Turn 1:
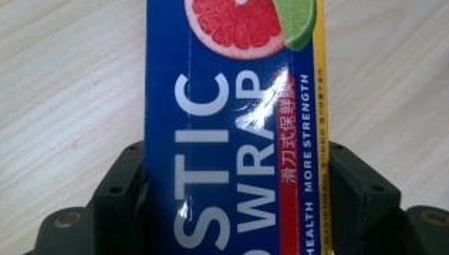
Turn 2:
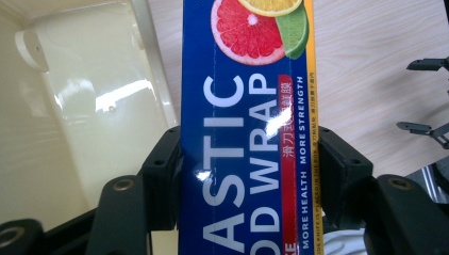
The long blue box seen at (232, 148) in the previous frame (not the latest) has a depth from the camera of 8.7 cm.
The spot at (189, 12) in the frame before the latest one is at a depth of 9.3 cm.
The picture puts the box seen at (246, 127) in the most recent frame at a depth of 8.7 cm.
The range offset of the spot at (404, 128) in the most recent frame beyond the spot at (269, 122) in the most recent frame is 25.9 cm.
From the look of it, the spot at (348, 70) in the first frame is 20.3 cm from the camera.
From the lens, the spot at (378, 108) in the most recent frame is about 41.8 cm away.
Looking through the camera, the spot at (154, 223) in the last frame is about 7.6 cm away.
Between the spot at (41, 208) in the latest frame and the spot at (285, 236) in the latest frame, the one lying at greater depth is the spot at (41, 208) in the latest frame.
